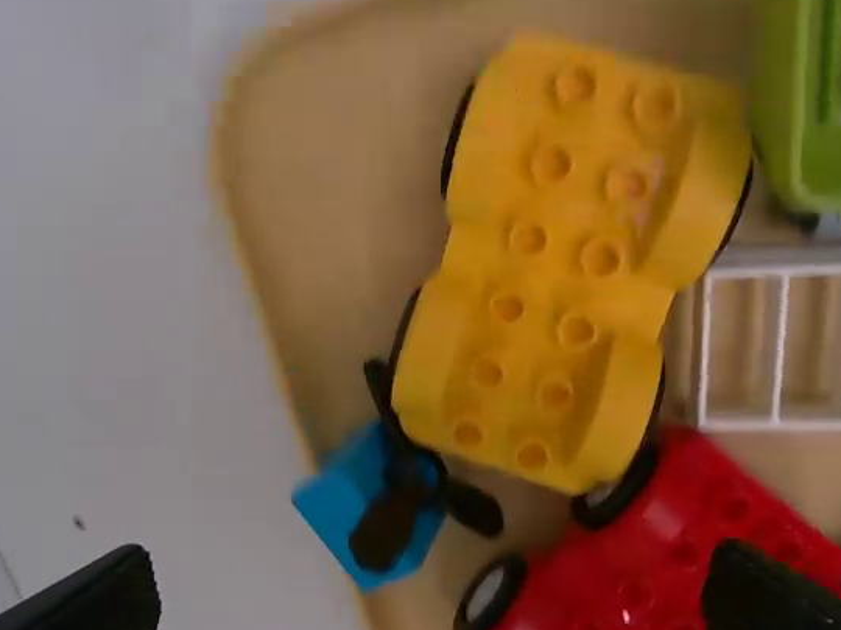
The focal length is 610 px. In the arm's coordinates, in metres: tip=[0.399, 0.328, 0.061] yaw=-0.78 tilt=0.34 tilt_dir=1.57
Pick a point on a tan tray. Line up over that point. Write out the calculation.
Tan tray: at (338, 109)
Spot straight below the gripper: (487, 447)
Gap right in the picture ~ -0.042 m
Gap up in the picture ~ 0.082 m
Picture right, in the arm's axes = (cos(yaw), sin(yaw)) = (cos(-0.78), sin(-0.78)) = (0.711, -0.703)
Picture up, in the arm's axes = (-sin(yaw), cos(yaw)) = (0.703, 0.711)
Move = gap right * picture right + gap up * picture up = -0.042 * (0.711, -0.703) + 0.082 * (0.703, 0.711) = (0.028, 0.088) m
Goal = tip + move = (0.399, 0.328) + (0.028, 0.088) = (0.427, 0.416) m
Distance to move = sqrt(0.028**2 + 0.088**2) = 0.092 m
Lined up already (within 0.02 m)? 0.092 >= 0.02, so no
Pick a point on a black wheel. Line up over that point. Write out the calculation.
Black wheel: at (489, 595)
Spot straight below the gripper: (487, 447)
Gap right in the picture ~ 0.000 m
Gap up in the picture ~ -0.045 m
Picture right, in the arm's axes = (cos(yaw), sin(yaw)) = (cos(-0.78), sin(-0.78)) = (0.711, -0.703)
Picture up, in the arm's axes = (-sin(yaw), cos(yaw)) = (0.703, 0.711)
Move = gap right * picture right + gap up * picture up = 0.000 * (0.711, -0.703) + (-0.045) * (0.703, 0.711) = (-0.032, -0.032) m
Goal = tip + move = (0.399, 0.328) + (-0.032, -0.032) = (0.367, 0.296) m
Distance to move = sqrt((-0.032)**2 + (-0.032)**2) = 0.045 m
Lined up already (within 0.02 m)? 0.045 >= 0.02, so no
